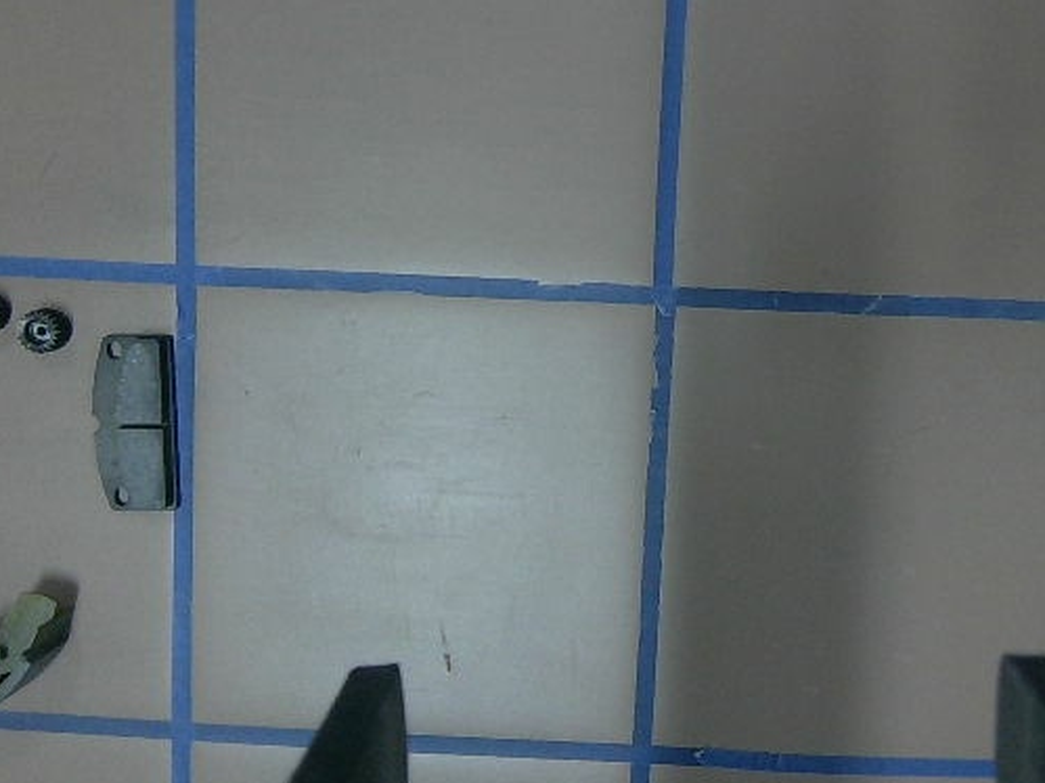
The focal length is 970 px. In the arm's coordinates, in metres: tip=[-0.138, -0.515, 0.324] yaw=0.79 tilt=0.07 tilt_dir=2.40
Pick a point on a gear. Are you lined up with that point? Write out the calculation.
Gear: pixel (42, 329)
Spot straight below the gripper: (651, 419)
Error right in the picture: about -0.304 m
Error up in the picture: about 0.051 m
Picture right, in the arm's axes = (cos(yaw), sin(yaw)) = (cos(0.79), sin(0.79)) = (0.704, 0.710)
Picture up, in the arm's axes = (-sin(yaw), cos(yaw)) = (-0.710, 0.704)
Move = error right * picture right + error up * picture up = -0.304 * (0.704, 0.710) + 0.051 * (-0.710, 0.704) = (-0.250, -0.180) m
Target = tip + move = (-0.138, -0.515) + (-0.250, -0.180) = (-0.388, -0.695) m
Distance to move = sqrt((-0.250)^2 + (-0.180)^2) = 0.308 m
Lined up (within 0.02 m)? 0.308 >= 0.02, so no
